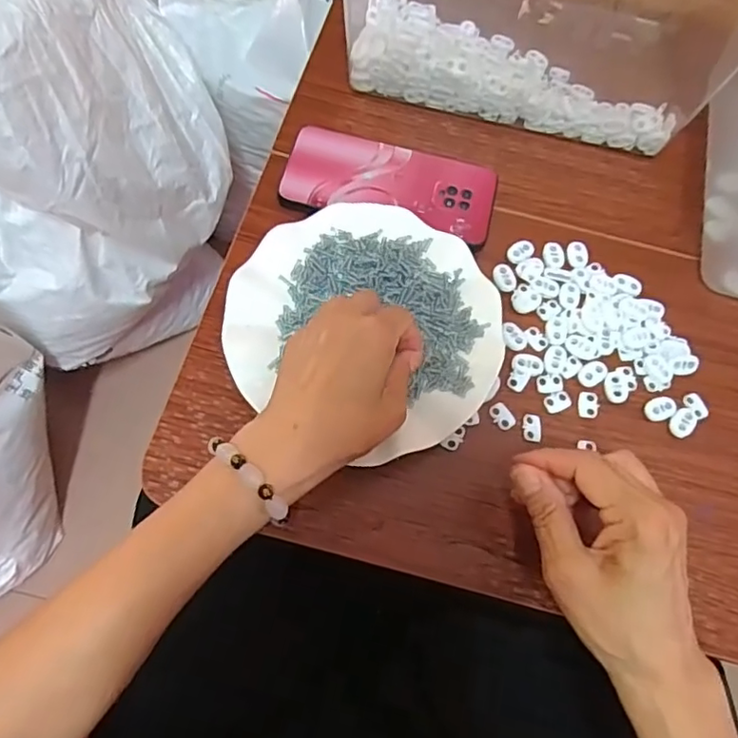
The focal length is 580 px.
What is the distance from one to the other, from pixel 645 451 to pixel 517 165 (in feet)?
0.842

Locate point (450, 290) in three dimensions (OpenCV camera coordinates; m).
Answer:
(0.058, -0.056, 0.413)

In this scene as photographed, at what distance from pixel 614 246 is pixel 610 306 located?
6.2cm

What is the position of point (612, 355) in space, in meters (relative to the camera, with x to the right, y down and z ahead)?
(0.176, -0.010, 0.417)

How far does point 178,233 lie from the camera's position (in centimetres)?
70.9

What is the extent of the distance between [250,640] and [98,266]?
0.457 m

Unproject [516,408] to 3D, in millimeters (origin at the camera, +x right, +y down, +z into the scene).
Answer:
(102, 27, 400)

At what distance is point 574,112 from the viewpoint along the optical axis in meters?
0.482

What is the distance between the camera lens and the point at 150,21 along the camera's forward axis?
0.649 metres

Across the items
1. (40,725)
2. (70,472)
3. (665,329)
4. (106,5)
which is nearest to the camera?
(40,725)

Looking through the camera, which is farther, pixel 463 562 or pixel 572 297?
pixel 572 297

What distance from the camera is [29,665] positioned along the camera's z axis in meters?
0.267

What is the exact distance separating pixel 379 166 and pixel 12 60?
0.331 meters

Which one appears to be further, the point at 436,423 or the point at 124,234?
the point at 124,234

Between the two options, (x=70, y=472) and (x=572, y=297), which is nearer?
(x=572, y=297)

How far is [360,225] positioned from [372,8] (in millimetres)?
225

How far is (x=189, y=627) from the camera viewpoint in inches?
17.69

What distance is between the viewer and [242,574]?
0.472m

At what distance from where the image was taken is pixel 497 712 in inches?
18.06

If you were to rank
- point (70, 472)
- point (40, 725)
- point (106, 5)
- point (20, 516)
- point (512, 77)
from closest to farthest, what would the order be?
1. point (40, 725)
2. point (512, 77)
3. point (106, 5)
4. point (20, 516)
5. point (70, 472)

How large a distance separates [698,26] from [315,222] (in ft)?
1.314

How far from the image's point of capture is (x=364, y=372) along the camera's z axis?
0.315m

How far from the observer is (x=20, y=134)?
52.1cm
